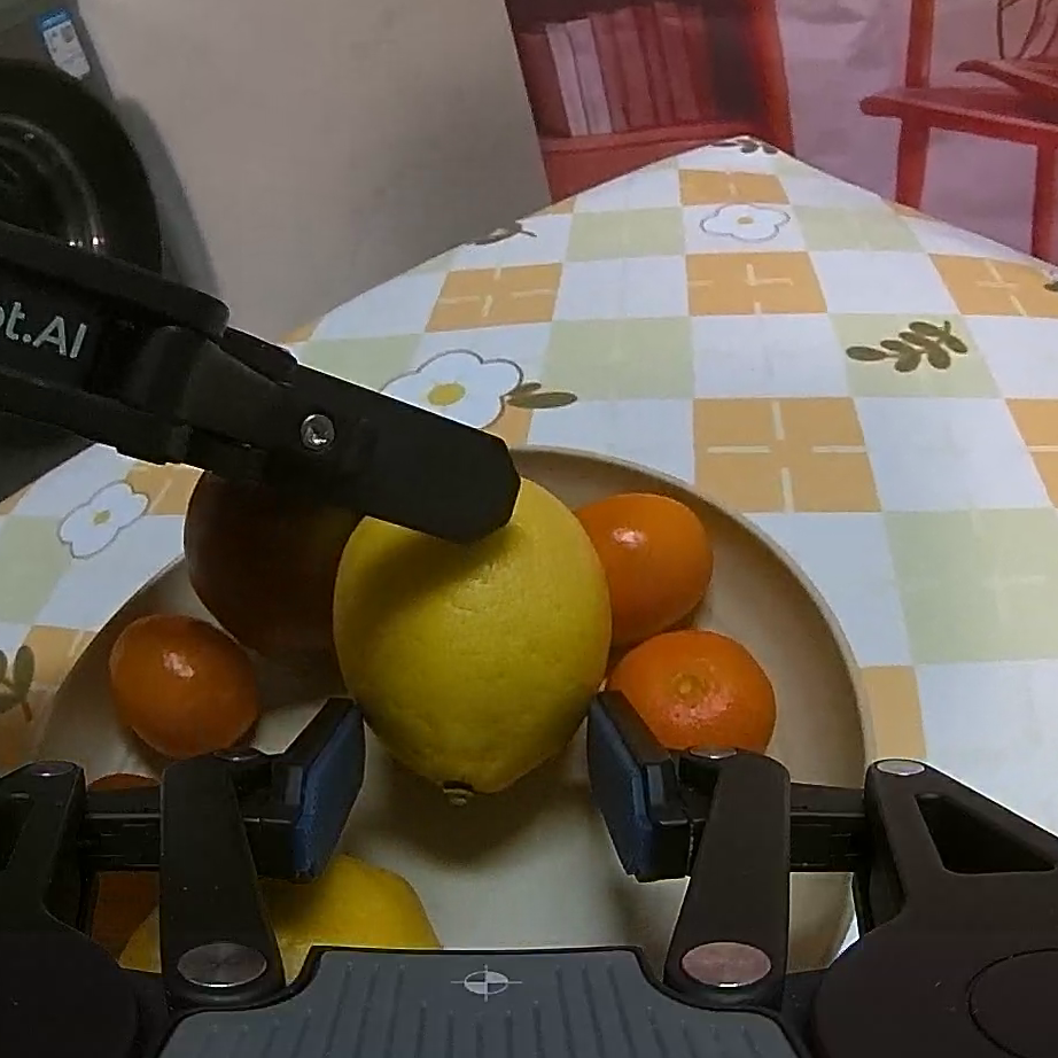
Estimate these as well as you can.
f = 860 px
1. Quick check: is the yellow lemon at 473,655 more than 80 mm wide?
A) No
B) Yes
A)
2. which way does the plate at 518,868 move in the image to get to the yellow lemon, up or down?
A) up
B) down
A)
